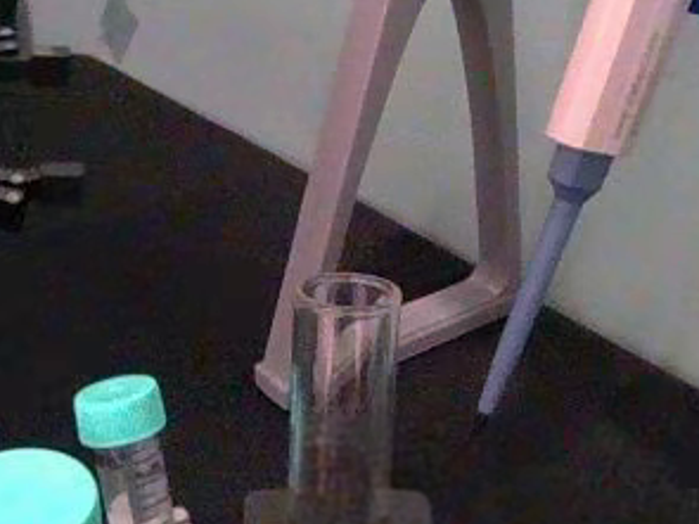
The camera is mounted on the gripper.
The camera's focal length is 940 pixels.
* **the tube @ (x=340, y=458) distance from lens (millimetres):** 140
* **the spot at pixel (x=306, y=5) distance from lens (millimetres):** 624
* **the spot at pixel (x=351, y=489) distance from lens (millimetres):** 141
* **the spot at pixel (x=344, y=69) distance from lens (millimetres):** 382
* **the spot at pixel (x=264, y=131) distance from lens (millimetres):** 702
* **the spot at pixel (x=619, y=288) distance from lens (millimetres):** 490
